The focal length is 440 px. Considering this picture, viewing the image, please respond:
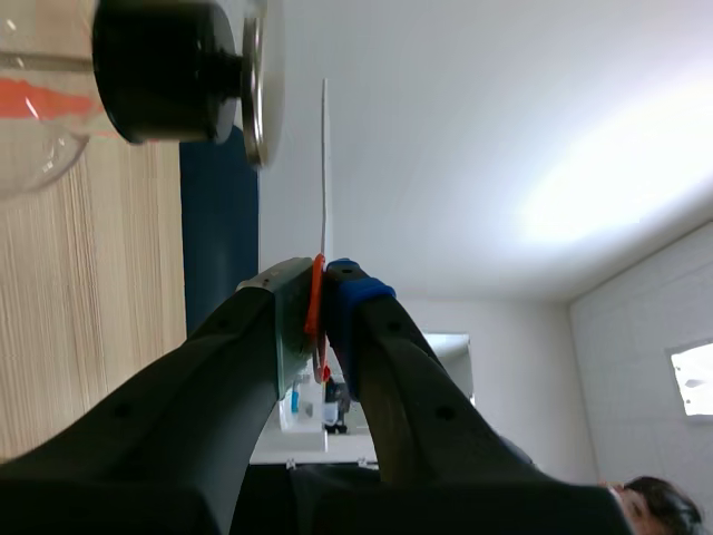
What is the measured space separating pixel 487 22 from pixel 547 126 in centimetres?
46.8

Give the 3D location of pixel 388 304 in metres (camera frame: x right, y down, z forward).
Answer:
(0.006, 0.009, 0.102)

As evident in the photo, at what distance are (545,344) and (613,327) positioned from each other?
1.485 ft

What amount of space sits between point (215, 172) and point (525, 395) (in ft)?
8.538

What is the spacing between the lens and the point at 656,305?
2.147 meters

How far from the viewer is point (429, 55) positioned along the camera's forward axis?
1.166 m

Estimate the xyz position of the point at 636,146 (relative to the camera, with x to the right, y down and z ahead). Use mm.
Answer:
(940, -407, 1480)

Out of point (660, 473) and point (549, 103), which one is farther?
point (660, 473)

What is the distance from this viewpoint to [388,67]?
1207mm

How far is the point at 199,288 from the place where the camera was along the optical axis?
56.7cm

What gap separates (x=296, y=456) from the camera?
2164mm

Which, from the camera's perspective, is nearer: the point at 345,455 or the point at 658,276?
the point at 658,276

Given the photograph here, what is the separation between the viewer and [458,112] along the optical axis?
1.360m

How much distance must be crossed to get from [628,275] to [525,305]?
686 mm

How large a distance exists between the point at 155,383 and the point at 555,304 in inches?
123.44

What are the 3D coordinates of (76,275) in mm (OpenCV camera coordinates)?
(-195, 7, 294)

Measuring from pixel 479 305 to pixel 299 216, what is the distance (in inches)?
57.91

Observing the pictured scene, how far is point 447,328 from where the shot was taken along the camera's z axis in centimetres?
280.1

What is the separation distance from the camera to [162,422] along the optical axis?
6.2 centimetres

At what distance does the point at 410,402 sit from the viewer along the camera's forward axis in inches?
2.72

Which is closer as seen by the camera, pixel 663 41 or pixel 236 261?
pixel 236 261

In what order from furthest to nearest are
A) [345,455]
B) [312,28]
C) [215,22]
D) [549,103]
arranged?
1. [345,455]
2. [549,103]
3. [312,28]
4. [215,22]

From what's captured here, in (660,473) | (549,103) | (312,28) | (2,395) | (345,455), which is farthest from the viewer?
(345,455)
